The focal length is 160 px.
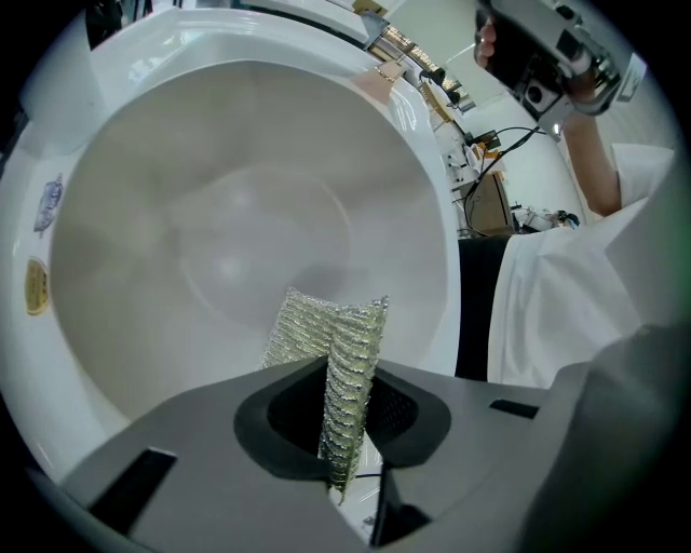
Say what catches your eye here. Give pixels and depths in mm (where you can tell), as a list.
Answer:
- pan (217,217): 130 mm
- scrubber (332,337)

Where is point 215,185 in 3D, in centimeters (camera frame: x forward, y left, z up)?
(12.4, 12.3, 9.0)

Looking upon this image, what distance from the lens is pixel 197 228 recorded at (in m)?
0.12

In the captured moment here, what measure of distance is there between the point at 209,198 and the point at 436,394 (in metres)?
0.22

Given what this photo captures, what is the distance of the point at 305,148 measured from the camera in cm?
14.7

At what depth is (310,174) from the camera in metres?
0.16

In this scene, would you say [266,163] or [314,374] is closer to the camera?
[314,374]

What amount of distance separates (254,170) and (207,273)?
11.4 cm

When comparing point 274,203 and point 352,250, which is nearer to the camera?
point 274,203

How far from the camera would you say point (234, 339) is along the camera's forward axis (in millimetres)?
135

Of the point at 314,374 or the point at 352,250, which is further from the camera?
the point at 352,250

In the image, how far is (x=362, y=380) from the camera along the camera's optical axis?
3.01 inches

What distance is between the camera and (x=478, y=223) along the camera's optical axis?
1.92 meters

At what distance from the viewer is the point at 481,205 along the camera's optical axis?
6.159 ft

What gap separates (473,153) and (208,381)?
3989 millimetres

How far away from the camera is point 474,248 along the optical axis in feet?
1.09

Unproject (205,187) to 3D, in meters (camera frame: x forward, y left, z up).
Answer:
(0.120, 0.131, 0.087)

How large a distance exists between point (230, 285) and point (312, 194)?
0.419 ft
